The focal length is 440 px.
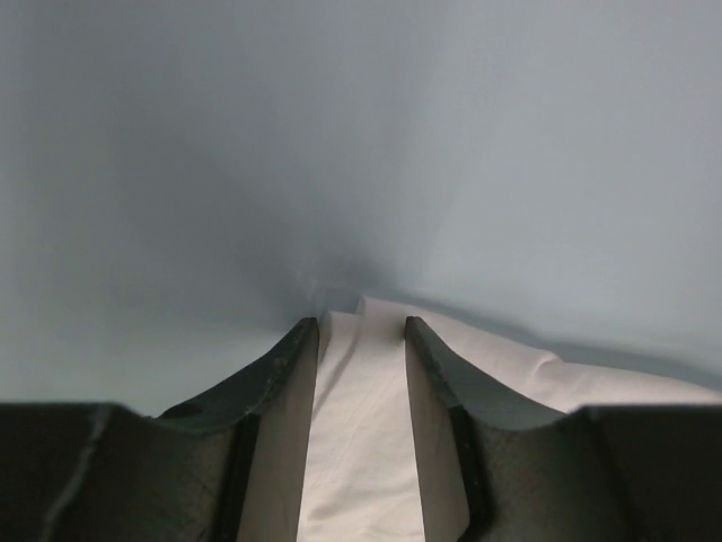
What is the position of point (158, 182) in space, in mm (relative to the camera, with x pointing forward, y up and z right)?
(117, 25, -55)

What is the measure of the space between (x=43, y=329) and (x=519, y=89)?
6.19 inches

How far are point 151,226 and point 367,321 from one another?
0.07m

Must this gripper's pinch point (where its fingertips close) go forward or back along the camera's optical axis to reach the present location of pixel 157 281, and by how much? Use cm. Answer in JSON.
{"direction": "back", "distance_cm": 2.1}

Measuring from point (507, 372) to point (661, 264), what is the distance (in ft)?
0.27

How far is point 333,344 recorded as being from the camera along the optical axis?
0.15m

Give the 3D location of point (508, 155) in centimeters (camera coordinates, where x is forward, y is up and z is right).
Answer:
(14.2, 3.9, 4.6)

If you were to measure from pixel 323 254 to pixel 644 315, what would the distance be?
152 mm

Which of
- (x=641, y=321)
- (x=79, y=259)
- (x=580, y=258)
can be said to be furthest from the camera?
(x=641, y=321)

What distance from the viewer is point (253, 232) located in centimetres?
12.9

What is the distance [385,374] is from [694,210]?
141mm

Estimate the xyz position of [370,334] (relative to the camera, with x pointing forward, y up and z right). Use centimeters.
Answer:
(15.3, -2.1, 0.2)

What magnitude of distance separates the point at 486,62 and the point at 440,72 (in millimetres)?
15

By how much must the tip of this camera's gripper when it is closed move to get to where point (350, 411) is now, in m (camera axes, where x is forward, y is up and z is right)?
(0.017, -0.034, -0.004)

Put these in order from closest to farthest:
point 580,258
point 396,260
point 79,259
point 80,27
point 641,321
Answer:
point 80,27
point 79,259
point 396,260
point 580,258
point 641,321

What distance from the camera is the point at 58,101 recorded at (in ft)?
0.34

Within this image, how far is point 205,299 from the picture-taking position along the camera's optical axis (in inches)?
5.29

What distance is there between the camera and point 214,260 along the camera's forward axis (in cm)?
12.9

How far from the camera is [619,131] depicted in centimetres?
15.0

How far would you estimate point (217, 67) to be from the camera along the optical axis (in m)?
0.11

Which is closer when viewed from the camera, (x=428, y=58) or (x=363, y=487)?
(x=428, y=58)

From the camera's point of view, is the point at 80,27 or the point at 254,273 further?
the point at 254,273

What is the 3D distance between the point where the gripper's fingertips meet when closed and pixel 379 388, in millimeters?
30

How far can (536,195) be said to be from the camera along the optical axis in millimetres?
152

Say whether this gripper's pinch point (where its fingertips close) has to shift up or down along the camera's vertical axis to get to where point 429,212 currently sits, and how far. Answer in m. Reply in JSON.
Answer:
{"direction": "up", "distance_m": 0.038}

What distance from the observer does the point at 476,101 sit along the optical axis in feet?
0.43

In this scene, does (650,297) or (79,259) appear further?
(650,297)
